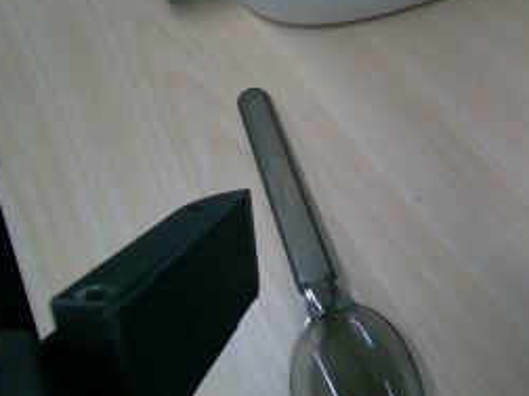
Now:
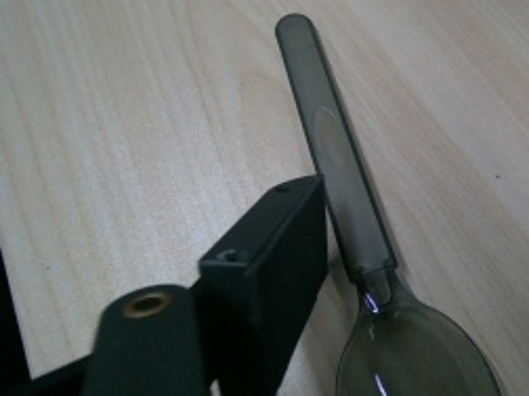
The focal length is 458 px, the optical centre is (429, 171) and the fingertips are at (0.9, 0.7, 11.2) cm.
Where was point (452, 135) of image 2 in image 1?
[381, 170]
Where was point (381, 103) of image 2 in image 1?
[324, 152]
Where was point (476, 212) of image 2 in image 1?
[401, 230]
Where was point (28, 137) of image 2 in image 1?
[45, 209]
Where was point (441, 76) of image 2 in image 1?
[372, 124]
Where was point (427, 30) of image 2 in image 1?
[359, 89]
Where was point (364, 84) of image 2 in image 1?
[310, 138]
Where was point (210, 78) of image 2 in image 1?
[188, 147]
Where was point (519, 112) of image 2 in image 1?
[434, 146]
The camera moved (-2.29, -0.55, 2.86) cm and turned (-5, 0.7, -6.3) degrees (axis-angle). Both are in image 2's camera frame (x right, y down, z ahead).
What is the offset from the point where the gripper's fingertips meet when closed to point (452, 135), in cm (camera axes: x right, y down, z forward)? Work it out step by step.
In image 1: (381, 170)
Lens distortion: small
Corrected for the turn = (381, 170) rotated by (5, -0.7, 6.3) degrees = (378, 124)
Disparity in x = 378 - 452 = -74 px
Pixels from centre = 378 - 429 = -51 px
Depth = (focal length * move right - pixels from centre * move ahead) / disparity = (458 * (-2.29) - (-51) * 2.86) / (-74) = (-1048.82 - (-145.86)) / (-74) = -902.96 / (-74) = 12.2 cm
Right of the camera = (x - centre x) * depth / focal length = (452 - 429) * 12.2 / 458 = 0.6 cm
Down from the camera = (y - centre y) * depth / focal length = (135 - 171) * 12.2 / 458 = -1.0 cm
From the fingertips = (right, down, depth) - fingertips = (0.6, -1.0, 12.2) - (0.9, 0.7, 11.2) = (-0.3, -1.7, 1.0) cm
Is that point where the fingertips would close? maybe
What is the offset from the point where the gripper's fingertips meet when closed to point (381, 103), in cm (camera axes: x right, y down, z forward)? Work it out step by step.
In image 1: (324, 152)
Lens distortion: small
Corrected for the turn = (324, 152) rotated by (5, -0.7, 6.3) degrees = (322, 100)
Disparity in x = 322 - 381 = -59 px
Pixels from centre = 322 - 429 = -107 px
Depth = (focal length * move right - pixels from centre * move ahead) / disparity = (458 * (-2.29) - (-107) * 2.86) / (-59) = (-1048.82 - (-306.02)) / (-59) = -742.8 / (-59) = 12.6 cm
Right of the camera = (x - centre x) * depth / focal length = (381 - 429) * 12.6 / 458 = -1.3 cm
Down from the camera = (y - centre y) * depth / focal length = (103 - 171) * 12.6 / 458 = -1.9 cm
From the fingertips = (right, down, depth) - fingertips = (-1.3, -1.9, 12.6) - (0.9, 0.7, 11.2) = (-2.2, -2.6, 1.4) cm
Is that point where the fingertips would close? no
